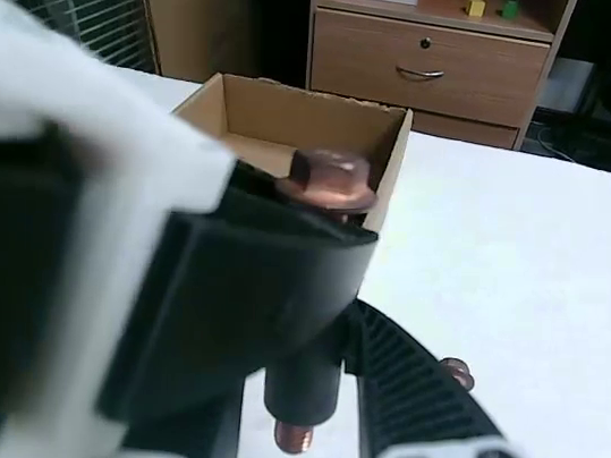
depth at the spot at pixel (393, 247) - 31.5 cm.
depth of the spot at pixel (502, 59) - 93.4 cm.
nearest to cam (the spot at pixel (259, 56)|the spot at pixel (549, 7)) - The spot at pixel (549, 7).
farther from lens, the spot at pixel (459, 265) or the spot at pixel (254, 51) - The spot at pixel (254, 51).
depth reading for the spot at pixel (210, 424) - 8.7 cm.
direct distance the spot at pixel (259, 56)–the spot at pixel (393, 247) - 129.9 cm.
